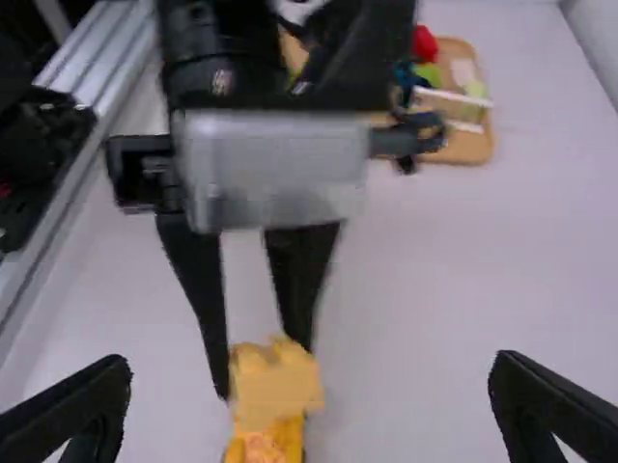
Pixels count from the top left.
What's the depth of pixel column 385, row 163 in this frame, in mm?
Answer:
461 mm
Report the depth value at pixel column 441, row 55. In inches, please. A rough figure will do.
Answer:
23 in
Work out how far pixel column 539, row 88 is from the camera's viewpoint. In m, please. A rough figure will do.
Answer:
0.54 m
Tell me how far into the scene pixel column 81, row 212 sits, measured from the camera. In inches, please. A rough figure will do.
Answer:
17 in
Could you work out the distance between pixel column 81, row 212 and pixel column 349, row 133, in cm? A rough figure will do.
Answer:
41 cm
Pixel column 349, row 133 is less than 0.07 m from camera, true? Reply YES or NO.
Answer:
NO
